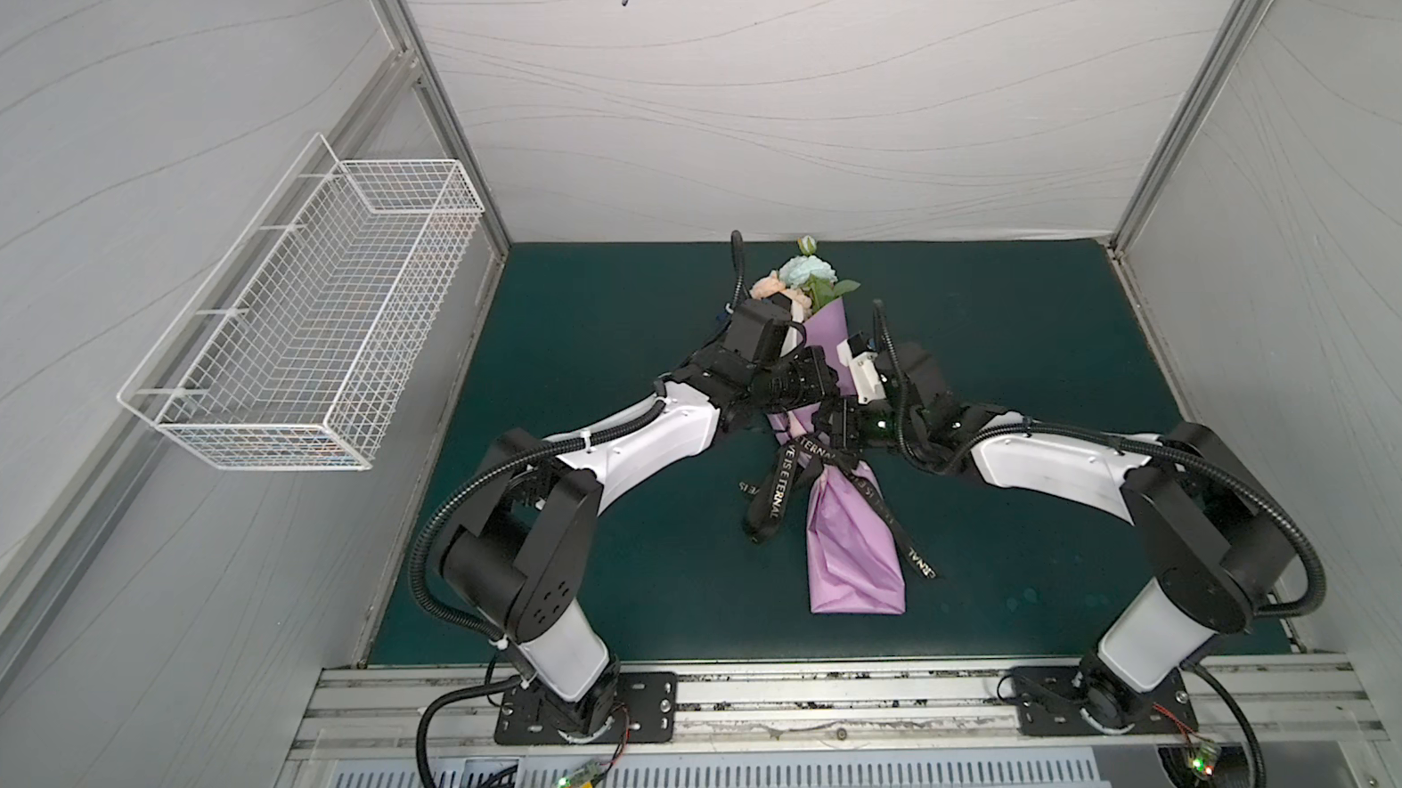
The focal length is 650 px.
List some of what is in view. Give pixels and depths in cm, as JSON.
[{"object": "white wire basket", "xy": [299, 349], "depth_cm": 69.4}, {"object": "white vent grille strip", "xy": [356, 778], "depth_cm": 70.9}]
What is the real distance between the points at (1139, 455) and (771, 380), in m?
0.383
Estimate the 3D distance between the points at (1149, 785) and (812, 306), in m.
0.739
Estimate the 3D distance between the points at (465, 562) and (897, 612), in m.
0.533
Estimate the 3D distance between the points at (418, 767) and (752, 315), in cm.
58.5
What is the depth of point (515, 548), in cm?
47.3
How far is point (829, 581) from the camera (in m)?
0.811
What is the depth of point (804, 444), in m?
0.885
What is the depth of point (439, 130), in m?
1.037
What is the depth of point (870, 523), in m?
0.858
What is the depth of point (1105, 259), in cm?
123.7
